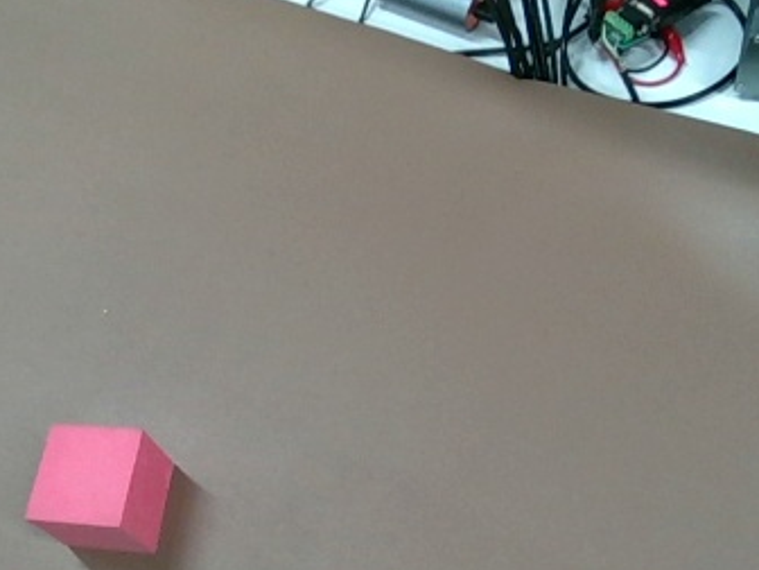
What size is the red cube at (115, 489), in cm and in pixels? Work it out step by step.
Actual span ≈ 7.9 cm
Edges: (37, 473), (167, 501)
Apparent span = √((167 - 37)² + (501 - 473)²) = 133 px
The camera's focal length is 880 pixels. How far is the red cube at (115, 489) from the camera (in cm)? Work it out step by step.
Depth = focal length × actual span / apparent span = 880 × 7.9 / 133 = 52.3 cm
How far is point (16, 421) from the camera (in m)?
0.59
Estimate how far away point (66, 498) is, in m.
0.49
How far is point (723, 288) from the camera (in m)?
0.55
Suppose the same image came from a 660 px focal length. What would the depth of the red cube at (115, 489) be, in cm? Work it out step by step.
Depth = focal length × actual span / apparent span = 660 × 7.9 / 133 = 39.2 cm
